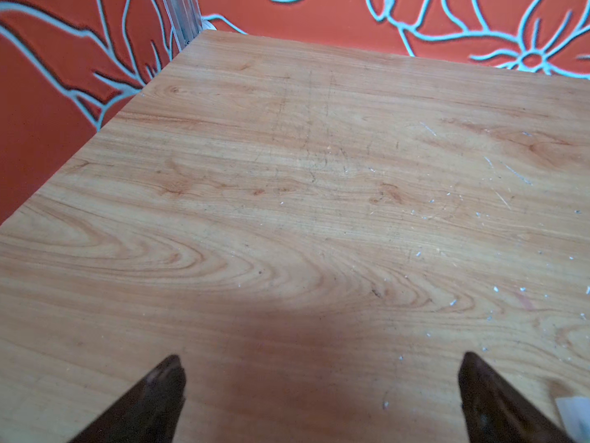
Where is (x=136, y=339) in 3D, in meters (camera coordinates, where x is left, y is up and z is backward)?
(0.093, -0.065, -0.176)

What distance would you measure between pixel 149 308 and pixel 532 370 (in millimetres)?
233

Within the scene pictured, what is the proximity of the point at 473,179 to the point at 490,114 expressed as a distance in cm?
10.7

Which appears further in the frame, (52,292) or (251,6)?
(251,6)

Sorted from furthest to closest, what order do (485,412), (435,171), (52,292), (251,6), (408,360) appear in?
(251,6) → (435,171) → (52,292) → (408,360) → (485,412)

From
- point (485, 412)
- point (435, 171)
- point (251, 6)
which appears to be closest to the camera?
point (485, 412)

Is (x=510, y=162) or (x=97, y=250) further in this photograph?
(x=510, y=162)

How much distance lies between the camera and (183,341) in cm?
17.4

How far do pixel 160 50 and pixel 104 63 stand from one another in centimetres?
10.3

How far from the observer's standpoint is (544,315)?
0.554 feet

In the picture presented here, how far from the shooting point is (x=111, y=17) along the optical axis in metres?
0.333

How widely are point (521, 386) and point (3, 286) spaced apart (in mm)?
325

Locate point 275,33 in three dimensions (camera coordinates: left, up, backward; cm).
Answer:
(2.8, 27.1, -42.1)

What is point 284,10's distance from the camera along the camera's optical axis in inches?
15.54

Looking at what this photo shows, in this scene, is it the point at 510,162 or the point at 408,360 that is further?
the point at 510,162

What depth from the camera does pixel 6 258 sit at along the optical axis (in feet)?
0.697

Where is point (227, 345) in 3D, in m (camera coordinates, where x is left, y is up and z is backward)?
(0.039, -0.068, -0.171)

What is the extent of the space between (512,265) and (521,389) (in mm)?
77

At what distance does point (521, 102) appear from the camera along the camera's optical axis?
298 mm

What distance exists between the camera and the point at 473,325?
0.169m

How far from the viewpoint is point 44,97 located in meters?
0.284

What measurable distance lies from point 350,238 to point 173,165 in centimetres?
17.1

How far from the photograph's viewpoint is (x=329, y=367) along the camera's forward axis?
6.34 inches
